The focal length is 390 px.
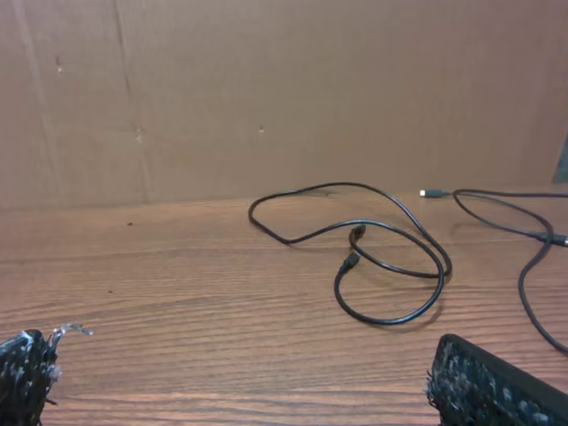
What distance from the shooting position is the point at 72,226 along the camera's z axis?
554 millimetres

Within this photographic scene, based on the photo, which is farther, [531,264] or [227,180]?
[227,180]

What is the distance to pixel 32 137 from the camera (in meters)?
0.569

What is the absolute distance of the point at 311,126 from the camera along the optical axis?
23.58 inches

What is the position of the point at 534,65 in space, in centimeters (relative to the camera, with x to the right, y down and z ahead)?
(36.0, -21.4, 58.6)

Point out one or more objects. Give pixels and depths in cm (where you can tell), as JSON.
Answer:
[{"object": "looped cable", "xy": [383, 257]}, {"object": "brown cardboard wall", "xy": [227, 96], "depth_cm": 56.9}]

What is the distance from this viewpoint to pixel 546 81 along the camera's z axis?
1.961 ft

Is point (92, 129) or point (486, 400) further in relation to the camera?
point (92, 129)

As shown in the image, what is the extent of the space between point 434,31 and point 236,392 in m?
0.534

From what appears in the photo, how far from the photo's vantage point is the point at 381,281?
427 millimetres

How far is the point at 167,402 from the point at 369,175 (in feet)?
1.536

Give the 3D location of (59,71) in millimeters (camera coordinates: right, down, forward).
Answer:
(-330, -209, 533)

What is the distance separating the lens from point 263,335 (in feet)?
1.160

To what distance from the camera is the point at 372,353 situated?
0.336 meters

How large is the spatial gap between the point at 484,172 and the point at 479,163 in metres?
0.018

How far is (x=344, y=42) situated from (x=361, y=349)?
1.376ft

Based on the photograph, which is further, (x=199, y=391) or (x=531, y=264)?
(x=531, y=264)

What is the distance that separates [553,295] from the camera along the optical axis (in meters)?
0.405
